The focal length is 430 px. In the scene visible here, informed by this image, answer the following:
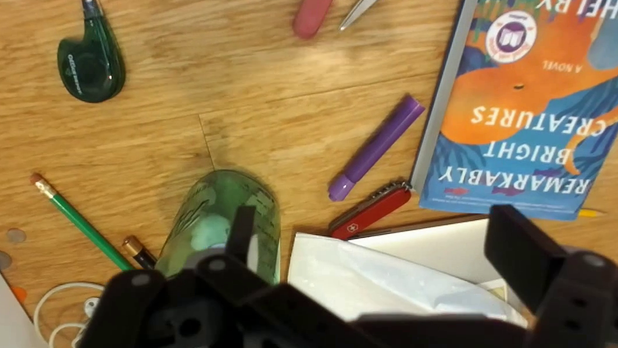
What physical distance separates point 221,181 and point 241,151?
0.041m

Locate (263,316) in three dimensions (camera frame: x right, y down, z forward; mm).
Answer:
(-10, 29, 88)

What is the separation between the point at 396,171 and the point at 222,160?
0.167m

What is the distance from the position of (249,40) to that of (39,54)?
0.177m

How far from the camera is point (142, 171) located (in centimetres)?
40.2

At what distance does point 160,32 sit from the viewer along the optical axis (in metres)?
0.348

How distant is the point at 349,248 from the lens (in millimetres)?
432

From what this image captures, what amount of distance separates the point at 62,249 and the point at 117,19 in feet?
0.821

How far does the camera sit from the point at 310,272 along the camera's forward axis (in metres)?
0.444

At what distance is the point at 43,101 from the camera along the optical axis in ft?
1.202

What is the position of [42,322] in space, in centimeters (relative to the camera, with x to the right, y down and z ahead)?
(-31.1, 17.3, 48.5)

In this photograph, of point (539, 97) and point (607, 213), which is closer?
point (539, 97)

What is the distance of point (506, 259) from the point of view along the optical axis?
0.149 meters

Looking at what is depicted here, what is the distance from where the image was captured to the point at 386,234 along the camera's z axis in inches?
17.11

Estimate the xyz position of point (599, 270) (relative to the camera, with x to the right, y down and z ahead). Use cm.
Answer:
(7.5, 2.5, 11.3)

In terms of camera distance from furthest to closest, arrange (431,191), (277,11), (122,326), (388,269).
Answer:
(388,269), (431,191), (277,11), (122,326)

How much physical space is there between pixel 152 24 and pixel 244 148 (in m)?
0.130

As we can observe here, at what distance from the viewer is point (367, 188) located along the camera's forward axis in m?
0.422

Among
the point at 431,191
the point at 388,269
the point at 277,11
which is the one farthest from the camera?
the point at 388,269

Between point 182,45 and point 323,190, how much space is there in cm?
18.5

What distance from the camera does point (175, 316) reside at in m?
0.110

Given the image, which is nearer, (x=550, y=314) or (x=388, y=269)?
(x=550, y=314)

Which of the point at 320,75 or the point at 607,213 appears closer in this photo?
the point at 320,75
